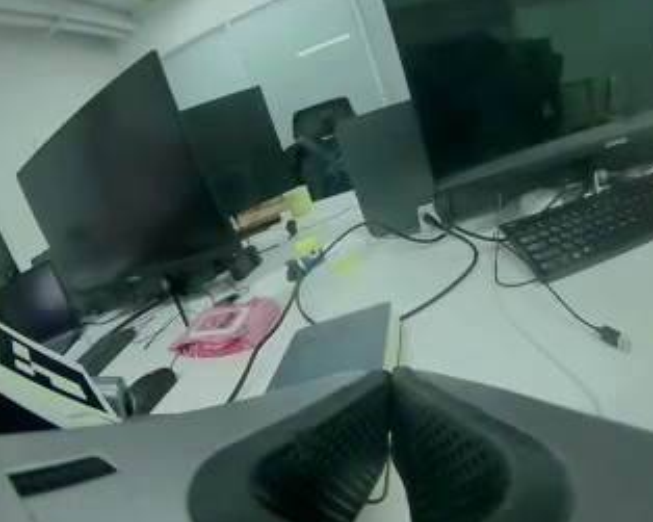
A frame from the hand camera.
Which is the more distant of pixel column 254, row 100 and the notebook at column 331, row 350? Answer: Pixel column 254, row 100 is deeper.
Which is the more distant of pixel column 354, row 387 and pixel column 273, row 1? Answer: Pixel column 273, row 1 is deeper.
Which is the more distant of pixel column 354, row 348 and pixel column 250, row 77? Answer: Pixel column 250, row 77 is deeper.
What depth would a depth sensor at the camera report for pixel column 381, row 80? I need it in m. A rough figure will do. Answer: Looks like 2.6 m.
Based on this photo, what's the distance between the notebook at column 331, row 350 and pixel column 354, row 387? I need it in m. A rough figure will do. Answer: ~0.3 m
